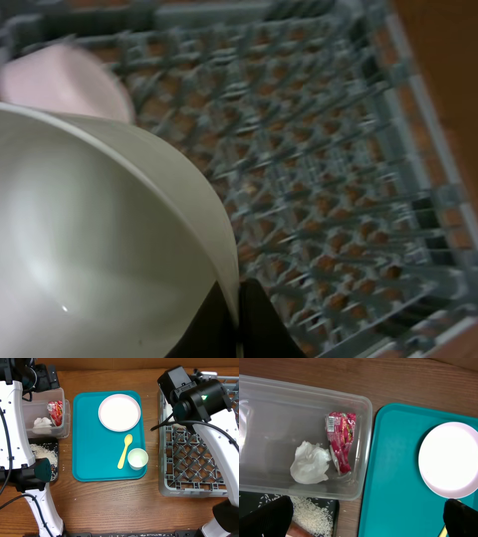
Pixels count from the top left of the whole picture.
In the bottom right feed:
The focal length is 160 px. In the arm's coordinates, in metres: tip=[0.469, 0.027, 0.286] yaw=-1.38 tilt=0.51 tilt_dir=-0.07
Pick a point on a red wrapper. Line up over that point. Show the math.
Red wrapper: pixel (342, 440)
Spot straight below the gripper: (351, 468)
Offset right in the image: about -0.019 m
Offset up in the image: about 0.060 m
Image right, in the arm's axes = (cos(yaw), sin(yaw)) = (cos(-1.38), sin(-1.38)) = (0.190, -0.982)
Image up, in the arm's axes = (-sin(yaw), cos(yaw)) = (0.982, 0.190)
Move = offset right * image right + offset up * image up = -0.019 * (0.190, -0.982) + 0.060 * (0.982, 0.190) = (0.055, 0.030) m
New position = tip + move = (0.469, 0.027) + (0.055, 0.030) = (0.524, 0.057) m
Distance to move = sqrt(0.055^2 + 0.030^2) = 0.063 m
Lined up before moving (within 0.02 m)? 0.063 >= 0.02, so no
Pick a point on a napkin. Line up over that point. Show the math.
Napkin: pixel (311, 463)
Spot straight below the gripper: (351, 468)
Offset right in the image: about -0.078 m
Offset up in the image: about 0.011 m
Image right, in the arm's axes = (cos(yaw), sin(yaw)) = (cos(-1.38), sin(-1.38)) = (0.190, -0.982)
Image up, in the arm's axes = (-sin(yaw), cos(yaw)) = (0.982, 0.190)
Move = offset right * image right + offset up * image up = -0.078 * (0.190, -0.982) + 0.011 * (0.982, 0.190) = (-0.004, 0.079) m
New position = tip + move = (0.469, 0.027) + (-0.004, 0.079) = (0.465, 0.106) m
Distance to move = sqrt((-0.004)^2 + 0.079^2) = 0.079 m
Lined up before moving (within 0.02 m)? 0.079 >= 0.02, so no
